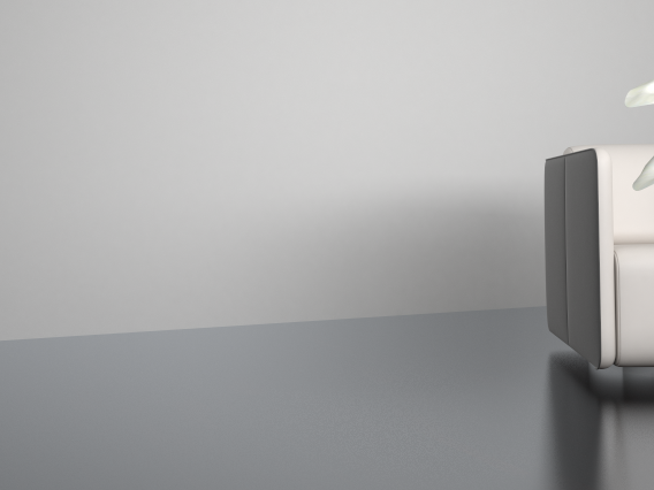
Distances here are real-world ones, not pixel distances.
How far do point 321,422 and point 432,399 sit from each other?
38cm

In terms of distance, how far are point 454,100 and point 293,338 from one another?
57.8 inches

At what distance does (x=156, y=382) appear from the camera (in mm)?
3007

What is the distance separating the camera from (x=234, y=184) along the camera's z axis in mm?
4287

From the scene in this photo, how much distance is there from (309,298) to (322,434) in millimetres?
2133

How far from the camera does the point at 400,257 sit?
4582 millimetres

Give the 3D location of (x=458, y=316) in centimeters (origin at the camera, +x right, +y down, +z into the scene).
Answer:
(58, 32, 449)

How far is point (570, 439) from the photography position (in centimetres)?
220

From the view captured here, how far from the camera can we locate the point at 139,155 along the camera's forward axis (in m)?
4.14

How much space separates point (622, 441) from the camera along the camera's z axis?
7.15 ft

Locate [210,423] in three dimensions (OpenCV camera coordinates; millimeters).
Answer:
(-272, 417, 2440)

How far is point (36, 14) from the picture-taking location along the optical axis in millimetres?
3970

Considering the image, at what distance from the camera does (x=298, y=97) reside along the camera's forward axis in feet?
14.4

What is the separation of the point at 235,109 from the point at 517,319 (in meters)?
1.50

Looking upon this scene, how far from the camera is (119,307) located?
4.13m

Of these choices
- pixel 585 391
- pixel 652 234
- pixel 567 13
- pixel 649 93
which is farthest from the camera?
pixel 567 13

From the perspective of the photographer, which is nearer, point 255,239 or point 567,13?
point 255,239

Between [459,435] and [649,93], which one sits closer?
[649,93]

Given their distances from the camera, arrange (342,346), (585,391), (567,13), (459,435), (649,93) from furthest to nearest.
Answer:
(567,13) > (342,346) > (585,391) > (459,435) > (649,93)

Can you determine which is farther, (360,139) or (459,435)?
(360,139)

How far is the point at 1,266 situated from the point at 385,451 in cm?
230

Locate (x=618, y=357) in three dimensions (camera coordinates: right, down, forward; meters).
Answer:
(0.80, 0.31, 2.76)

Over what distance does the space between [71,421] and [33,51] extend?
1.96 meters
